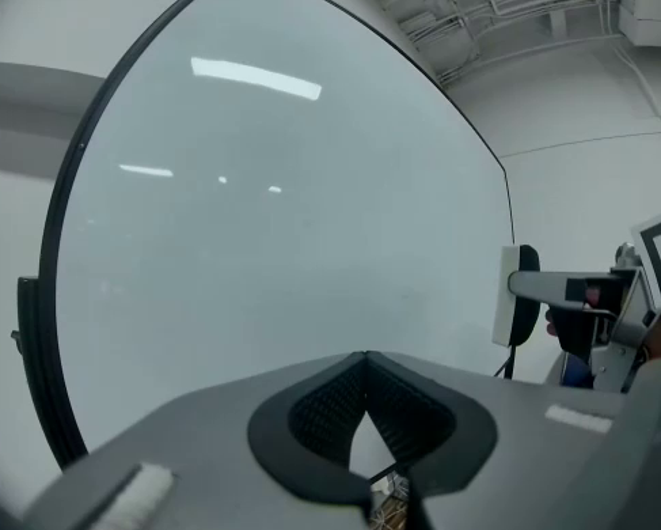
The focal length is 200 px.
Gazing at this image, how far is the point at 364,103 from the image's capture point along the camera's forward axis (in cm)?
26.6

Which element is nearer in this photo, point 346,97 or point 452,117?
point 346,97

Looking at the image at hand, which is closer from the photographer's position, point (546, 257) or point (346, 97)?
point (346, 97)

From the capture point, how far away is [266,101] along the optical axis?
0.20 m

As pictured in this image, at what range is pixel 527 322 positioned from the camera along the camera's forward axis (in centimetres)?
15.9

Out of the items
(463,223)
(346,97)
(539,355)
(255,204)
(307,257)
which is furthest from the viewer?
(539,355)

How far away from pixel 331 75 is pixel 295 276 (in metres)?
0.29

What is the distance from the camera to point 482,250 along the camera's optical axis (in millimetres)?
468

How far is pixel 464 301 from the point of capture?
39.7 cm

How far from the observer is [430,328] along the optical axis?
0.33m

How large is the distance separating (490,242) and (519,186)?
121.0 centimetres

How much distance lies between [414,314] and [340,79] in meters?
0.39

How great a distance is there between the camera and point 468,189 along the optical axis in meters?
0.44

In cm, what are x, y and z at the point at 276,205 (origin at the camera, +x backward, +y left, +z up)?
(-20.4, 5.6, 5.9)

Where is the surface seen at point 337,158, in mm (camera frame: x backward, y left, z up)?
(-241, -5, 134)

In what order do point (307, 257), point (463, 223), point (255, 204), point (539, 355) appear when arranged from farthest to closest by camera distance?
1. point (539, 355)
2. point (463, 223)
3. point (307, 257)
4. point (255, 204)

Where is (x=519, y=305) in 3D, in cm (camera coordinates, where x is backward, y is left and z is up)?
(-15.4, -18.9, -4.5)

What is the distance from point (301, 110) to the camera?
21.6 centimetres

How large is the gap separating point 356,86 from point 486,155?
645mm

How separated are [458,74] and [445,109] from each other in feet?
6.01

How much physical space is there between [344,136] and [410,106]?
22.2 centimetres

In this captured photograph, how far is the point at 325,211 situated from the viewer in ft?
0.76

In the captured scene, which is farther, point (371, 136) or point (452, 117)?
point (452, 117)
